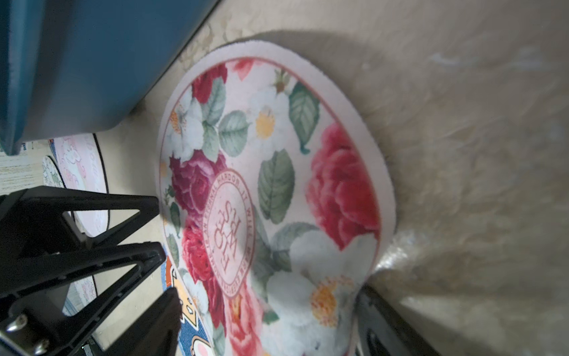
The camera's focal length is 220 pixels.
Given pixel 471,203 and pixel 343,331, the farther one from the lens is pixel 343,331.
Seen from the camera, pixel 419,296 lies at a depth of 3 in.
In camera coordinates, pixel 43,208 has a depth of 6 in.
The distance between the camera and pixel 94,17 comes out to 3 in.
